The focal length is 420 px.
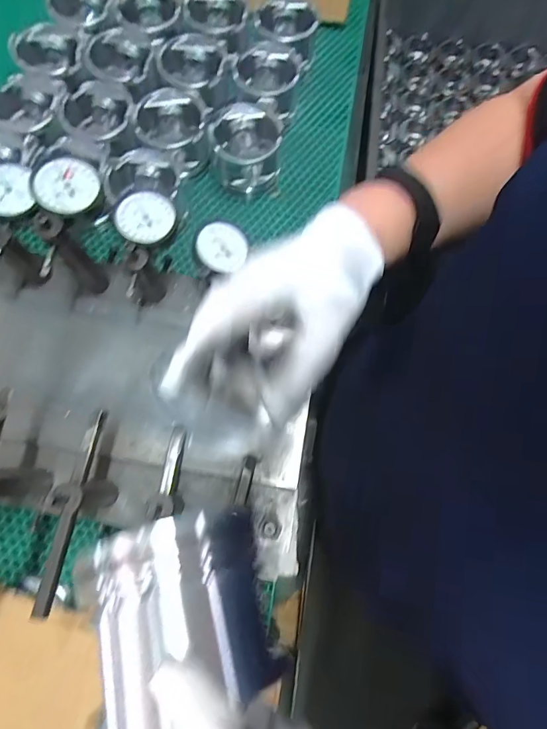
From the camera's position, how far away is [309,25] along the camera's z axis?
27.94 inches

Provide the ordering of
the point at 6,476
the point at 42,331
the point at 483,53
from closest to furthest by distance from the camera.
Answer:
the point at 6,476, the point at 42,331, the point at 483,53

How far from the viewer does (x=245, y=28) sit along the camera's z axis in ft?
2.21

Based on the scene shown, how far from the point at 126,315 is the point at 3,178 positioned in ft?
0.51

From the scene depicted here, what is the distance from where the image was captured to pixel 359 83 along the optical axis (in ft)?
2.78

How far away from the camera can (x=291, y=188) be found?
664 millimetres

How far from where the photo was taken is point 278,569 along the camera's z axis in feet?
1.55

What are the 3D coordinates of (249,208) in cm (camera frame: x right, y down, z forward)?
(-3.6, -23.5, 63.9)

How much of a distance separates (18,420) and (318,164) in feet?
1.86

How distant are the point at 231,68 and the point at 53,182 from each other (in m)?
0.41

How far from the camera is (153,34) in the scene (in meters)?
0.67

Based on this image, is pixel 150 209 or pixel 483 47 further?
pixel 483 47

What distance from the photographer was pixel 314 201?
2.139ft

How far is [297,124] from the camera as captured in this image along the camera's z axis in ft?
2.35

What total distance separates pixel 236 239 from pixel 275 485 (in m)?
0.24

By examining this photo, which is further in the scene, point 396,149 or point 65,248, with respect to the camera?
point 396,149

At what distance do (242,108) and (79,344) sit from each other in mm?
408

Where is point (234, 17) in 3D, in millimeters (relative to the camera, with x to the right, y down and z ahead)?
(-61, -548, 668)

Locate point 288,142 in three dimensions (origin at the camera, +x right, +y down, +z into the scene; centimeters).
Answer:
(2.5, -36.6, 69.8)

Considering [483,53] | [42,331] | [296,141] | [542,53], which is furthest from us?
[483,53]

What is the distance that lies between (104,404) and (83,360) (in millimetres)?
49

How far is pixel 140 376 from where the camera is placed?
1.351ft

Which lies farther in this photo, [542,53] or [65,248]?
[542,53]
